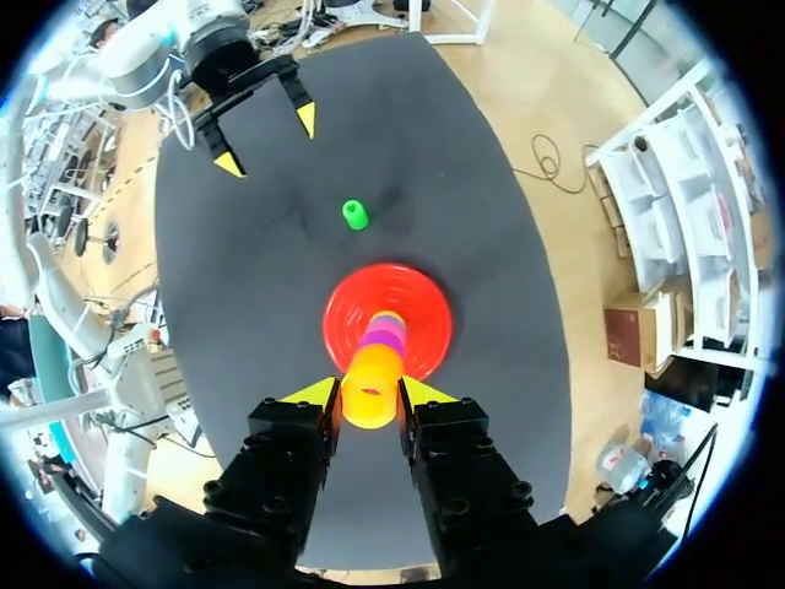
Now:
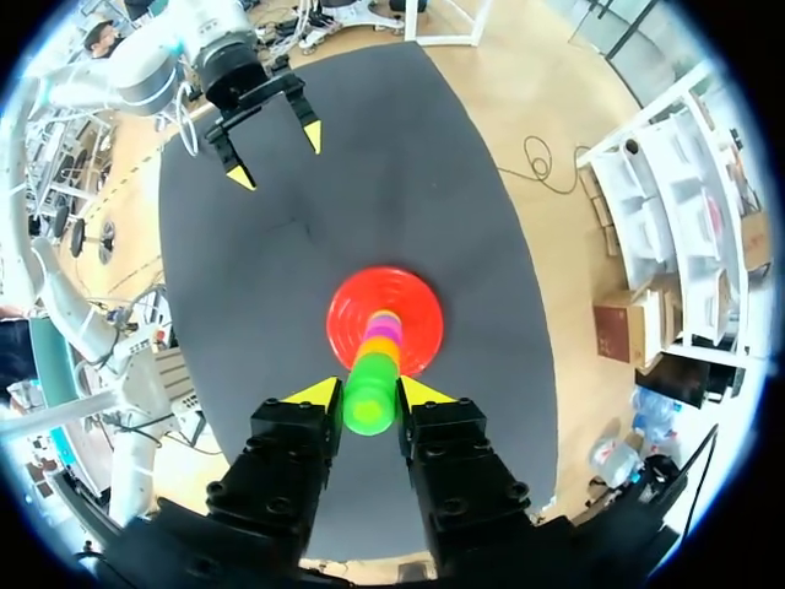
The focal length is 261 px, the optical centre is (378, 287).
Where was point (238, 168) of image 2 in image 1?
[226, 155]
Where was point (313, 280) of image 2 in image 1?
[310, 277]
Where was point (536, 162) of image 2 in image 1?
[545, 161]
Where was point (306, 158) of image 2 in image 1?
[300, 146]
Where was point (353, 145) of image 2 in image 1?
[355, 134]
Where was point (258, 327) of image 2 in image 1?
[252, 327]
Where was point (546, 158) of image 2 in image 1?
[554, 157]
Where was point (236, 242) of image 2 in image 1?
[230, 237]
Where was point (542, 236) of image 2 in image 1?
[552, 236]
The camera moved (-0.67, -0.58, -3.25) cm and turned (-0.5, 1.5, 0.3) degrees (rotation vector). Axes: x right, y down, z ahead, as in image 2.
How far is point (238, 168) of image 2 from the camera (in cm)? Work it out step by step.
Match in image 1: (226, 155)
Lens distortion: too large to triangulate
Estimated depth ≈ 24.7 cm
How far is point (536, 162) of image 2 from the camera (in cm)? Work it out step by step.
Match in image 1: (545, 161)
Lens distortion: too large to triangulate
Estimated depth ≈ 110.3 cm
